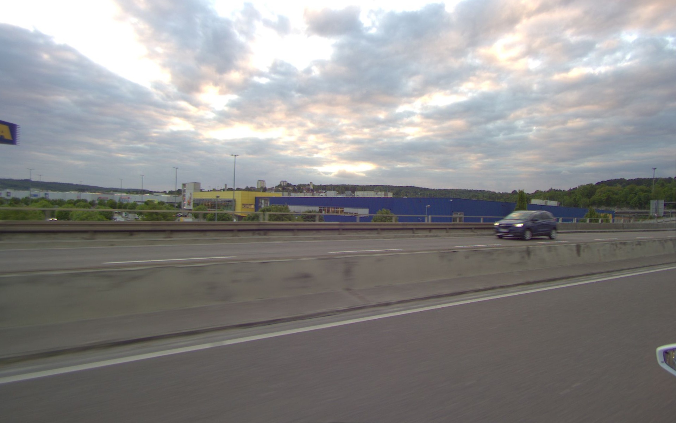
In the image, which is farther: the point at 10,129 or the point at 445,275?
the point at 10,129

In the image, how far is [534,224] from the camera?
19098mm

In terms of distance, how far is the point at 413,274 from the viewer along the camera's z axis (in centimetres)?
687

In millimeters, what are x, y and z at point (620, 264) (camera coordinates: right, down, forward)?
(8543, 1476, 10577)

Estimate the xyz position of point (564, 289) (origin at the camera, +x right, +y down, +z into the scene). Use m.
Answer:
(4.65, 1.50, 7.20)

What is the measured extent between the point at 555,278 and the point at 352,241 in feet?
27.6

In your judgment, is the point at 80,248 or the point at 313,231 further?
the point at 313,231

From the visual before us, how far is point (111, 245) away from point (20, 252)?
2360mm

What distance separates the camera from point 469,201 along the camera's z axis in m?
77.6

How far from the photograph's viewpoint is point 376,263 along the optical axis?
6535mm

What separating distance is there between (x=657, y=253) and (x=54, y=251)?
20.7m

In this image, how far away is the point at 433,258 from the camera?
23.8ft

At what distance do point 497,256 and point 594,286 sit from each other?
2.02m

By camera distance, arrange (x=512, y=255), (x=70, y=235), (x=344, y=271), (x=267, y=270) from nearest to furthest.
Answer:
(x=267, y=270)
(x=344, y=271)
(x=512, y=255)
(x=70, y=235)

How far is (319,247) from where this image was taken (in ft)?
40.7

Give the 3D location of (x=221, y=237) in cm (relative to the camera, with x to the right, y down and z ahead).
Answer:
(-477, 89, 1393)

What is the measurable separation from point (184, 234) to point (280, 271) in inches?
370

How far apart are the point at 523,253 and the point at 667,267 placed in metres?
5.72

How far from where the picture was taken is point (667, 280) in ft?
27.9

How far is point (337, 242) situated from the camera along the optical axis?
14.9 meters

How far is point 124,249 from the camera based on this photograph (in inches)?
428

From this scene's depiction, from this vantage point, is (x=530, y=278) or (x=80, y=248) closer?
(x=530, y=278)

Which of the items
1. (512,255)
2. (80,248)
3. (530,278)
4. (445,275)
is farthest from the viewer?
(80,248)
